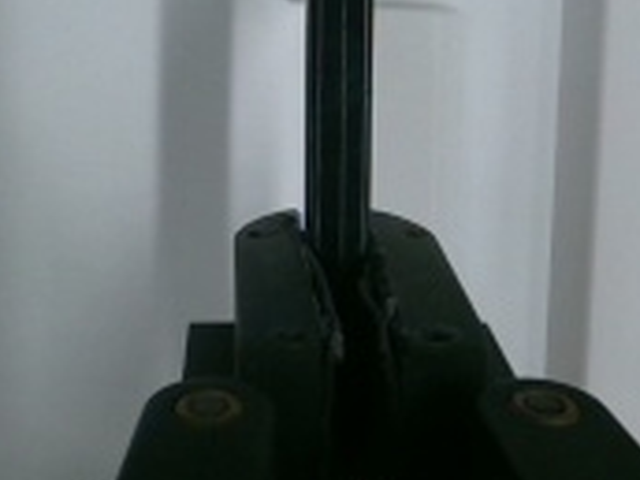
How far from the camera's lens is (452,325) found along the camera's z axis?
0.268 feet

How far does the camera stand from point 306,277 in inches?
3.62

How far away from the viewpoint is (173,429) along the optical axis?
6.8cm

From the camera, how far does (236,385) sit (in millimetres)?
75

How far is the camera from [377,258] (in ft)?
0.317

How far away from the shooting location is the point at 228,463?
0.065 meters

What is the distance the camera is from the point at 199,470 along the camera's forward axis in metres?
0.063

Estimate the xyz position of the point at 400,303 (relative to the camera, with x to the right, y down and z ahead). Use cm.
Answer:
(0.8, 0.7, 8.5)

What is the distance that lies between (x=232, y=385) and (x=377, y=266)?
0.027 m

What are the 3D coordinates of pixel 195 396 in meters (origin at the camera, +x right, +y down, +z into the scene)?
(-0.011, 0.014, 0.073)

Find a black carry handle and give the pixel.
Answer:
[336, 31]

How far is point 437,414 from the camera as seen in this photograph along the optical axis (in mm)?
79
